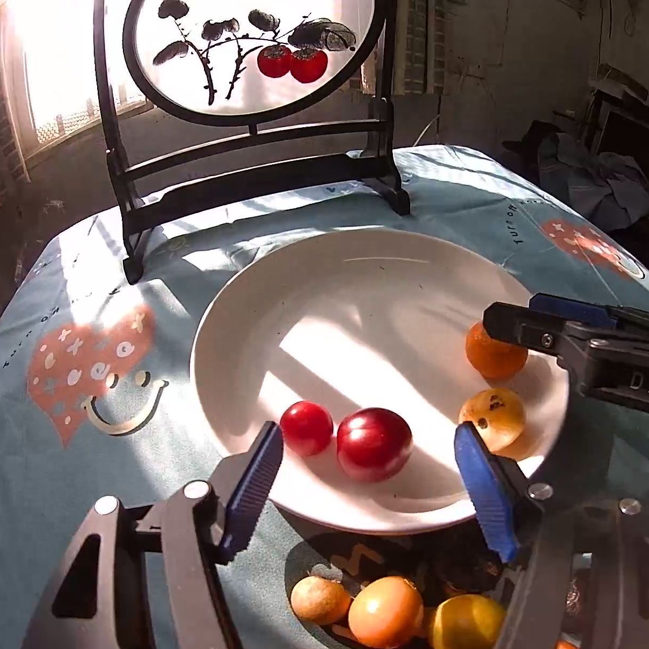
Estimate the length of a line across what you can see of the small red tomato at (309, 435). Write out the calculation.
Real span ≈ 3.0 cm
Edges: (301, 401), (314, 455)
Span in pixels = √((314 - 301)² + (455 - 401)²) = 56 px
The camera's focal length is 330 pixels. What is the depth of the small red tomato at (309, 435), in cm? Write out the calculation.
Depth = focal length · real span / span in pixels = 330 · 3.0 / 56 = 17.7 cm
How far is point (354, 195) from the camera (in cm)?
42.6
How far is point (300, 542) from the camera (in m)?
0.149
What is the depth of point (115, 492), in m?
0.150
